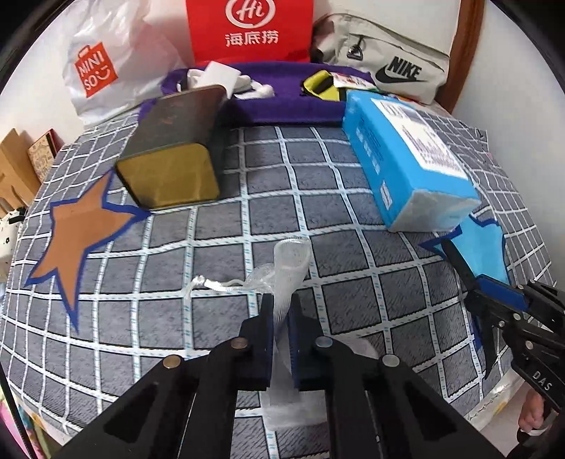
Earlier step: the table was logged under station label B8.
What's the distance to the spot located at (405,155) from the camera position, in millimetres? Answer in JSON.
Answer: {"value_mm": 131}
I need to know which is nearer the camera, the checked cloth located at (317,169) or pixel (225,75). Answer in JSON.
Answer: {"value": "checked cloth located at (317,169)"}
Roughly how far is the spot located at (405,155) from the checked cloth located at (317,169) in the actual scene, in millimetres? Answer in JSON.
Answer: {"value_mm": 85}
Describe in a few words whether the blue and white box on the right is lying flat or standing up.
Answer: Standing up
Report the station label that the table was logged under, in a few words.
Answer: Station label B8
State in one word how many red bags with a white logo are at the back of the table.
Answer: One
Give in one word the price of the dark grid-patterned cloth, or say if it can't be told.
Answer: Unknown
